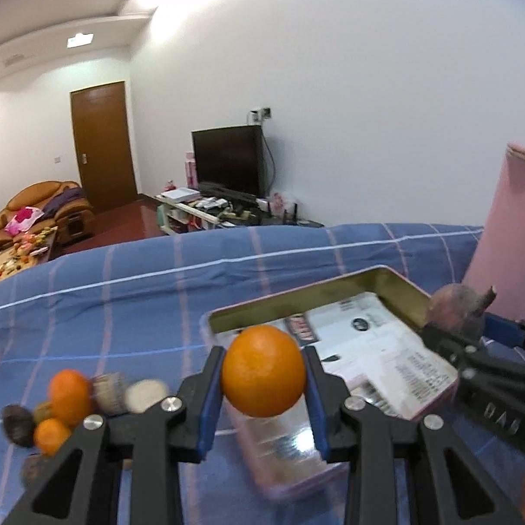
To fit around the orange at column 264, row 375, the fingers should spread 3.3 cm.
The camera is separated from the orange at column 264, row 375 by 9.4 cm.
